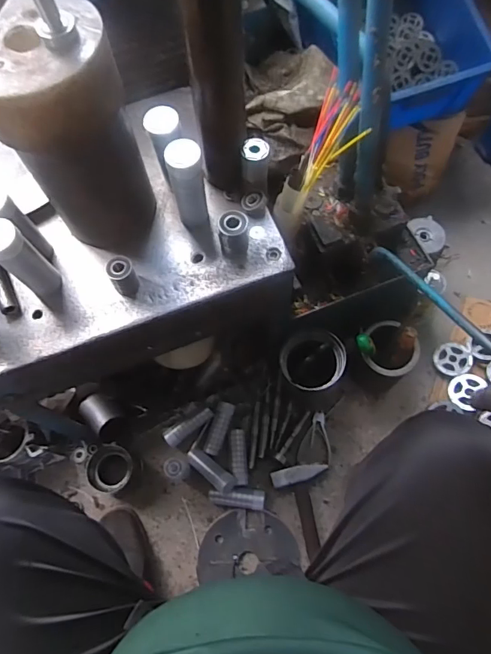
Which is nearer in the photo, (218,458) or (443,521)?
(443,521)

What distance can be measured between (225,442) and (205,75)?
669mm

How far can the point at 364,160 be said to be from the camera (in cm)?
63.4

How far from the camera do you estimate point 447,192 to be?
1182 mm

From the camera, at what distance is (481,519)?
0.44 meters

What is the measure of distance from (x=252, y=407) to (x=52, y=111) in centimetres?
69.6

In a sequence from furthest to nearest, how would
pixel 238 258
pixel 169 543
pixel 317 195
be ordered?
pixel 169 543, pixel 317 195, pixel 238 258

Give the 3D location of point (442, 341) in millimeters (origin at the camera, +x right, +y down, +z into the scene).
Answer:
(431, 31, 984)

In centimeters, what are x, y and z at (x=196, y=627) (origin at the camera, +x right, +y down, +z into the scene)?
(-4.2, 26.1, 38.7)

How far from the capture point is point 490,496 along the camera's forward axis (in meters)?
0.44

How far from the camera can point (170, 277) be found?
60.5 centimetres

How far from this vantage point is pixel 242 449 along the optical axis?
36.26 inches

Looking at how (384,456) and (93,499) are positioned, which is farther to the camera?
(93,499)

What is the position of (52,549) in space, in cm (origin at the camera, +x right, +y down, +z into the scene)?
(-20.7, 23.8, 47.8)

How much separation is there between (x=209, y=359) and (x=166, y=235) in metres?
0.36

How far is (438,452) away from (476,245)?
0.88 metres

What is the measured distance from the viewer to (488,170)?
3.905ft

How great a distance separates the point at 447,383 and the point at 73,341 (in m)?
0.78

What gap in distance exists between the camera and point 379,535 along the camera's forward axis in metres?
0.48

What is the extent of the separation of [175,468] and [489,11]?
55.28 inches

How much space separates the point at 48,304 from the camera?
1.961 feet

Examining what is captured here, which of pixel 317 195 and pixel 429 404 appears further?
pixel 429 404

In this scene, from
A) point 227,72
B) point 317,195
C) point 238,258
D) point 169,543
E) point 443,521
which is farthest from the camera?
point 169,543
